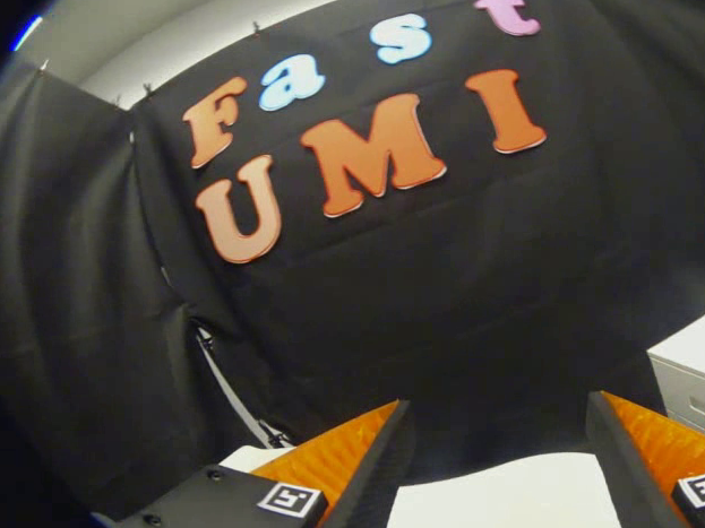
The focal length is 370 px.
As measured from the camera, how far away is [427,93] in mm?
937

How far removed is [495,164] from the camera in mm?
916

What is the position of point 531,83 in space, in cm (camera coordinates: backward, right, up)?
(-87.1, 48.6, 63.5)

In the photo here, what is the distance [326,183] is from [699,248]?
1.201 metres

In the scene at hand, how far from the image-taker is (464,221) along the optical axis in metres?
0.951

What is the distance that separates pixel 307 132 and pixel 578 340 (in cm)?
108.2

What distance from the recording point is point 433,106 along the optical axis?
937mm

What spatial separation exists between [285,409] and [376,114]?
3.670ft

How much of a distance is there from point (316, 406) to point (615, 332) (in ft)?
3.279

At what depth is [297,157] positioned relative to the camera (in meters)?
1.039

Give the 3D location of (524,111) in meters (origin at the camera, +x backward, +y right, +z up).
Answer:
(-0.879, 0.461, 0.514)

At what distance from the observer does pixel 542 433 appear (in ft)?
3.167

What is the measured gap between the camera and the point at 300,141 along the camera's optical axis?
1034 millimetres

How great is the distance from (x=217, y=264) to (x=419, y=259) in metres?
0.665

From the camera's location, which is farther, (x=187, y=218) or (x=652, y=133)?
(x=187, y=218)

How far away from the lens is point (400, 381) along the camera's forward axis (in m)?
1.043

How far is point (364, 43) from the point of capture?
969 millimetres

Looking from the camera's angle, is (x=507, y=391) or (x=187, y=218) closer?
(x=507, y=391)

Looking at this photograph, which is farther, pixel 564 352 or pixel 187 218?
pixel 187 218

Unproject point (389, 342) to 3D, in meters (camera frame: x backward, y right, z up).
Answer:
(-1.029, 0.097, -0.255)

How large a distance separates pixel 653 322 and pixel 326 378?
1.059 metres
